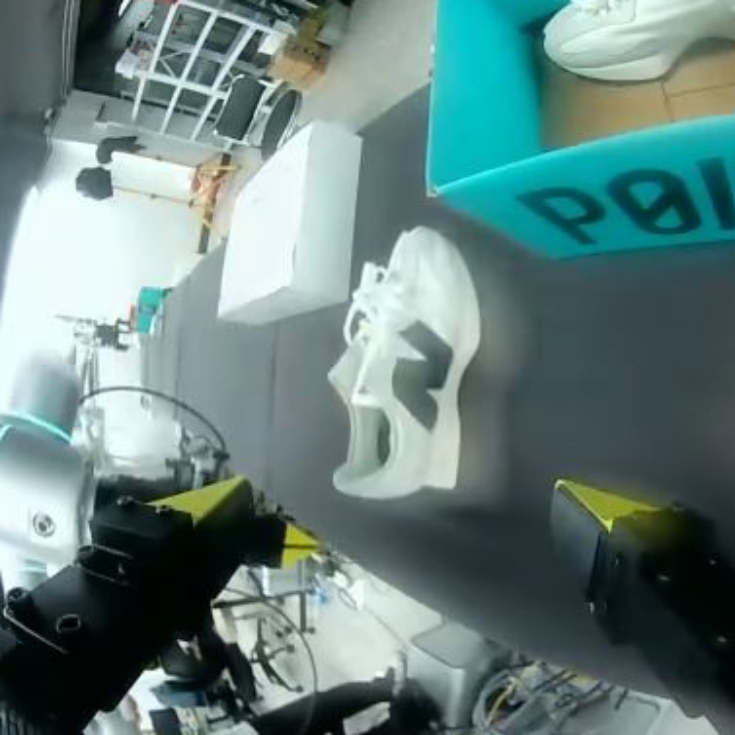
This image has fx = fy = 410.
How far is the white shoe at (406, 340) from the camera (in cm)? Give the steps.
Real size ≈ 28.0 cm
Edge pixels: (381, 497), (425, 228)
Size in pixels = sqrt((425 - 381)^2 + (497 - 228)^2) = 273 px
Depth = focal length * real size / size in pixels = 410 * 28.0 / 273 = 42.1 cm
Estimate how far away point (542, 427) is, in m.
0.351
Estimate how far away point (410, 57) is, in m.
1.929
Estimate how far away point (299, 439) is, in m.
0.692
